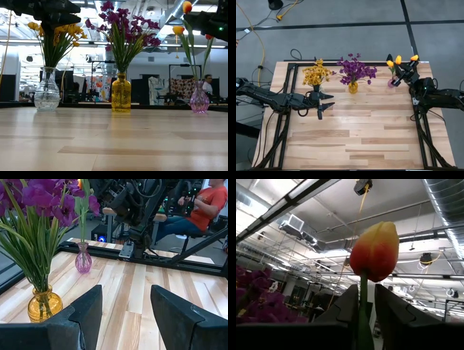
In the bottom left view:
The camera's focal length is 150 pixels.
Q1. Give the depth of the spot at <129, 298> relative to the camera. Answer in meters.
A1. ~0.473 meters

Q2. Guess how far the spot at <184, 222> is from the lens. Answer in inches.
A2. ~89.9 inches

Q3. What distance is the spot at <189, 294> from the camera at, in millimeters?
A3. ~507 millimeters

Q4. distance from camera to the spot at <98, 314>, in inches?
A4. ~3.6 inches

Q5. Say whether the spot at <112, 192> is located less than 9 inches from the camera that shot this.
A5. No

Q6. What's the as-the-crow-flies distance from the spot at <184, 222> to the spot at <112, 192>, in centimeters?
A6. ~217.7 centimeters

